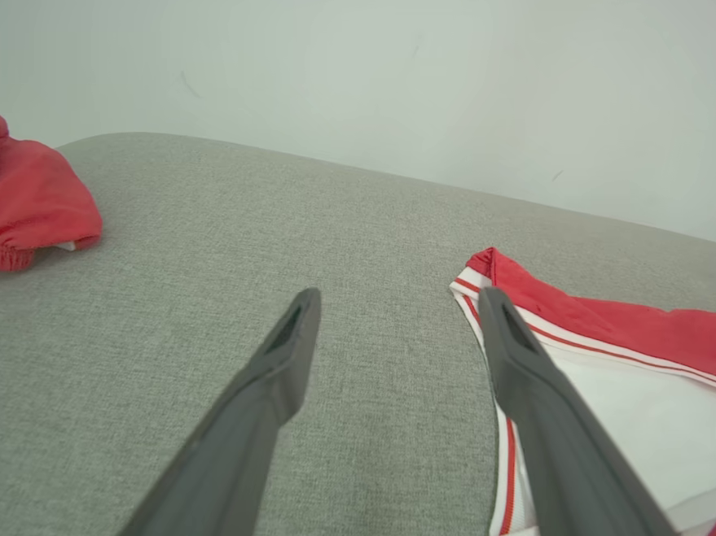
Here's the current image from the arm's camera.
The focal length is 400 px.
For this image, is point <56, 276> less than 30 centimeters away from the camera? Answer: Yes
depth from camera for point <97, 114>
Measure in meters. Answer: About 0.589 meters
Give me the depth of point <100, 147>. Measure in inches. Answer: About 15.4 inches
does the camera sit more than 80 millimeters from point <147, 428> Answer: Yes
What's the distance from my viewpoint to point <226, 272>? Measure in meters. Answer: About 0.247 meters
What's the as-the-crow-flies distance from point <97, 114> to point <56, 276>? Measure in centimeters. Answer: About 47.4 centimeters
